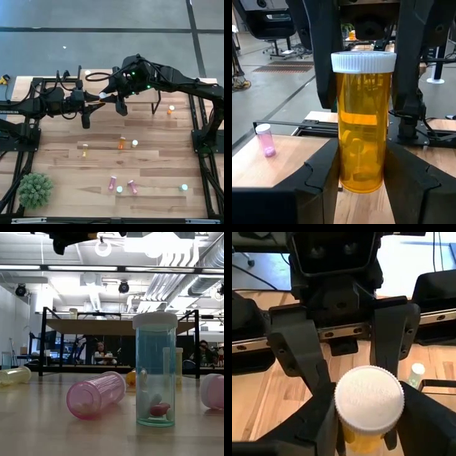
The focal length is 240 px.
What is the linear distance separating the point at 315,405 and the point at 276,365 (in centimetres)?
50.6

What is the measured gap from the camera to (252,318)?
0.142 meters

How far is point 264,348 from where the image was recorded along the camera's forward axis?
0.161 metres

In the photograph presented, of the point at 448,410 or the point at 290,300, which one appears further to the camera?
the point at 290,300

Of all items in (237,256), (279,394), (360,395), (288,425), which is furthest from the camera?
(237,256)

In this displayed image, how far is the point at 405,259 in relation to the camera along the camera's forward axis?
246.3cm

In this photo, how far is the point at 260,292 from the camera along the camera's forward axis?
29.10 inches

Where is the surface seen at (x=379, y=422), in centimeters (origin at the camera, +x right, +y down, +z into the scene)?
(1.2, 2.7, 8.2)

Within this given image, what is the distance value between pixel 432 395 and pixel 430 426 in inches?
12.00

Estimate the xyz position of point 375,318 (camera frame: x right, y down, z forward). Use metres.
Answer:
(0.020, -0.016, 0.152)

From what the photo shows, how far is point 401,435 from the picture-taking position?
0.293 feet

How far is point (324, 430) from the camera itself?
2.65 inches

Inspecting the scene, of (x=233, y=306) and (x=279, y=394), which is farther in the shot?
(x=279, y=394)

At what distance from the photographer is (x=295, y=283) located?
0.154 meters

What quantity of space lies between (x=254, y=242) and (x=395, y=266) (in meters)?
1.800

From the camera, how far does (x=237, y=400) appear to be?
0.500 meters

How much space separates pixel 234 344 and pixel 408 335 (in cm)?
11.3

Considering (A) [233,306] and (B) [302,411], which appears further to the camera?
(A) [233,306]

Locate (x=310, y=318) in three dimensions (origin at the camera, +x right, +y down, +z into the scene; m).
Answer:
(-0.021, -0.016, 0.153)

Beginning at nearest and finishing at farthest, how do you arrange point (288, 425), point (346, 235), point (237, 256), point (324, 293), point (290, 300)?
point (288, 425) → point (346, 235) → point (324, 293) → point (290, 300) → point (237, 256)

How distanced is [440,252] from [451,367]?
2.375 metres

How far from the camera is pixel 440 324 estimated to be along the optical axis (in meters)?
0.178

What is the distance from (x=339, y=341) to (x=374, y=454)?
336 mm
